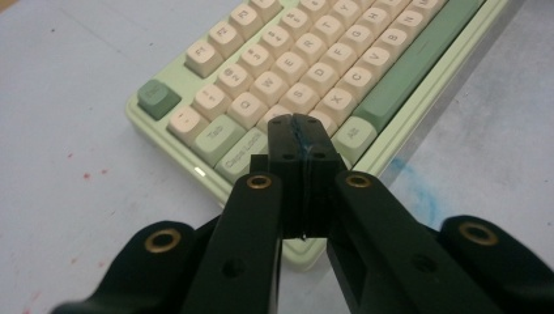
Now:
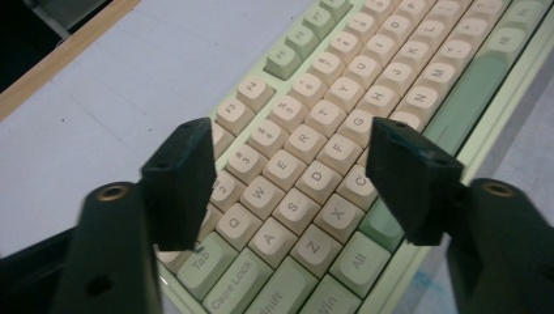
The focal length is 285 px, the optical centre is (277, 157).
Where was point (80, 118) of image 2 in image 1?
[73, 30]
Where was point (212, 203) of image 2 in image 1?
[224, 90]
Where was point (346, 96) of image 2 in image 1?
[347, 13]
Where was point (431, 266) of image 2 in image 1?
[405, 154]
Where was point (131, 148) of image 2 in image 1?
[131, 59]
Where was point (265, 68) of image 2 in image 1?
out of view
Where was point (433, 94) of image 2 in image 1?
[419, 17]
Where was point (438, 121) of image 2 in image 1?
[422, 37]
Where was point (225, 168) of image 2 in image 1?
[237, 62]
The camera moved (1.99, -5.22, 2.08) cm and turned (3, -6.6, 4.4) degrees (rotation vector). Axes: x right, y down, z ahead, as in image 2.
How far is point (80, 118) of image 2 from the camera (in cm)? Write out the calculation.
Match in image 1: (73, 30)
Lens distortion: small
Without the rotation = (73, 30) rotated by (-3, 6.6, -4.4) degrees = (115, 69)
Parallax in y = 69 − 118 = -49 px
Pixels from centre = 69 − 157 = -88 px
Depth = (focal length × move down − pixels from centre × move ahead) / parallax = (285 × (-5.22) − (-88) × 2.08) / (-49) = (-1487.7 − (-183.04)) / (-49) = -1304.66 / (-49) = 26.6 cm
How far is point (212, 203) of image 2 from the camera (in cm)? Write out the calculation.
Match in image 1: (224, 90)
Lens distortion: small
Without the rotation = (224, 90) rotated by (-3, 6.6, -4.4) degrees = (253, 109)
Parallax in y = 109 − 203 = -94 px
Pixels from centre = 109 − 157 = -48 px
Depth = (focal length × move down − pixels from centre × move ahead) / parallax = (285 × (-5.22) − (-48) × 2.08) / (-94) = (-1487.7 − (-99.84)) / (-94) = -1387.86 / (-94) = 14.8 cm
